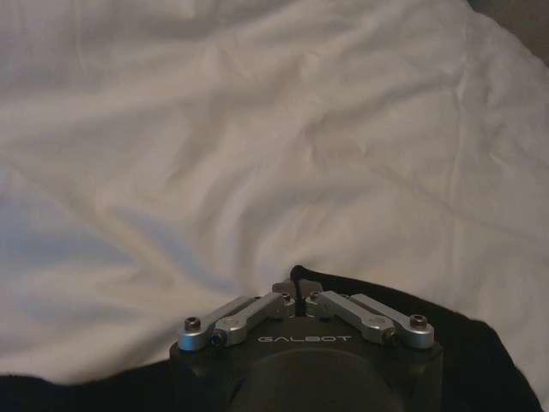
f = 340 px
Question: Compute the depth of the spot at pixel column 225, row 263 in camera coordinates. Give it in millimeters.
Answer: 208mm

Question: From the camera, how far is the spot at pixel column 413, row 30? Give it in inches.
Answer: 24.5in

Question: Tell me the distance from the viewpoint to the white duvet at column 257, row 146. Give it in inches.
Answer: 10.7in

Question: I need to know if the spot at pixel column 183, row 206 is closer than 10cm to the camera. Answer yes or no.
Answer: No

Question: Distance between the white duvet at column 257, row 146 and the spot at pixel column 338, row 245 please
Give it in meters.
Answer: 0.100m

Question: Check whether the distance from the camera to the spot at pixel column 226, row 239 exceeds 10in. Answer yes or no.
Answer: No

